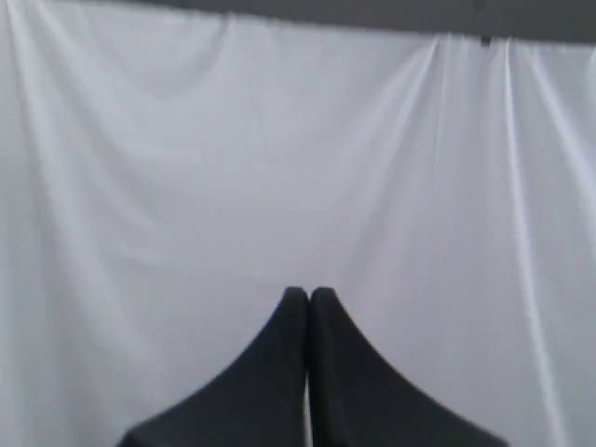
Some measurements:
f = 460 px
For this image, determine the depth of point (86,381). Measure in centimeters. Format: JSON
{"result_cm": 52.4}
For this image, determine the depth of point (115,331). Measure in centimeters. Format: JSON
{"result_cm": 52.7}
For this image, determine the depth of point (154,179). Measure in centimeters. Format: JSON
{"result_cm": 55.4}
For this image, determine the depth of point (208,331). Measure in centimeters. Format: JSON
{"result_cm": 53.3}
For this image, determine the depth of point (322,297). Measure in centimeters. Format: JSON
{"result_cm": 10.9}
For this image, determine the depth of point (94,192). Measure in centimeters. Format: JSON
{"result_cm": 54.4}
